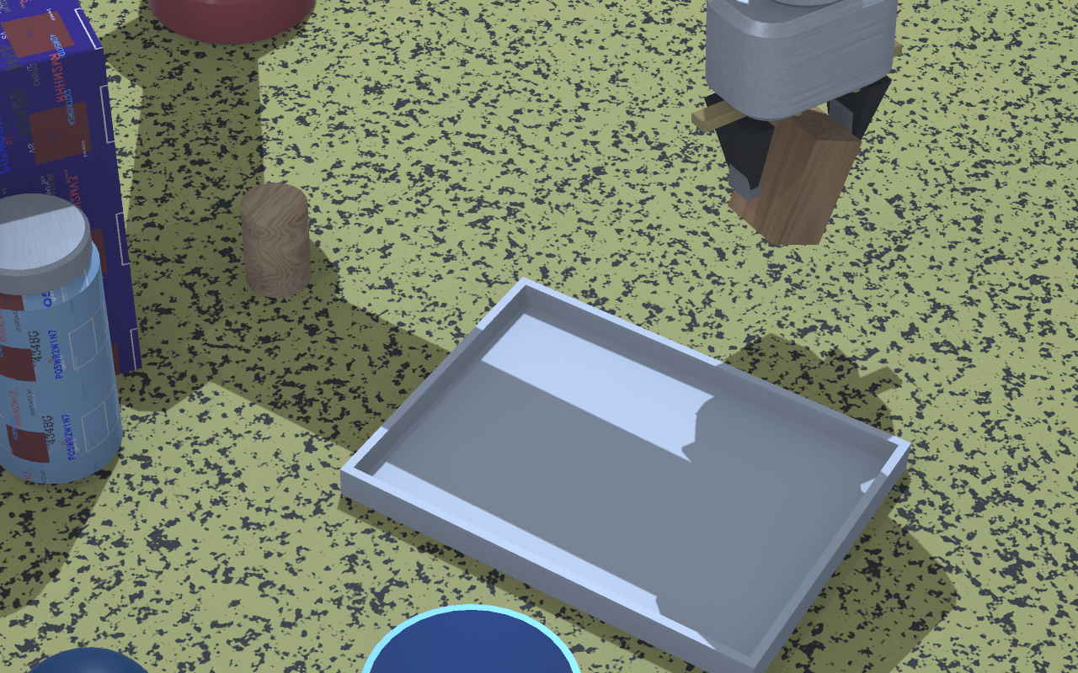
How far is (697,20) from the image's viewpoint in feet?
4.517

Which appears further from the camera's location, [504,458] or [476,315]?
[476,315]

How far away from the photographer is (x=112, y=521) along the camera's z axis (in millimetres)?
1070

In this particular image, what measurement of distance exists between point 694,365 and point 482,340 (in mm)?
106

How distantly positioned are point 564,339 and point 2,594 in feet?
1.008

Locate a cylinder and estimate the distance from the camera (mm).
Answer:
(275,240), 1159 mm

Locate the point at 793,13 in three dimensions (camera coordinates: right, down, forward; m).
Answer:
(0.114, -0.145, 1.032)

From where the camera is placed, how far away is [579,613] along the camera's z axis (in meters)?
1.037

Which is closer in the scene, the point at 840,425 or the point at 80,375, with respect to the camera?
the point at 80,375

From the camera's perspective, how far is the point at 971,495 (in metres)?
1.098

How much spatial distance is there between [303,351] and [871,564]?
304 mm

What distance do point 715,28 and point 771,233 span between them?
0.116 m

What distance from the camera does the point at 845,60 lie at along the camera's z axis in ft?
3.462

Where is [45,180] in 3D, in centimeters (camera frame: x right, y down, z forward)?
(-22.4, -7.1, 104.3)

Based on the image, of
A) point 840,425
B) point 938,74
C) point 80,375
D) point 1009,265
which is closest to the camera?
point 80,375

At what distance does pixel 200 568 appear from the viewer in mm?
1050

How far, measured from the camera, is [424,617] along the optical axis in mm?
932

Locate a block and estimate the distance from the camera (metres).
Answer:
(800, 179), 1.099 metres

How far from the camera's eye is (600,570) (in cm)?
105.2
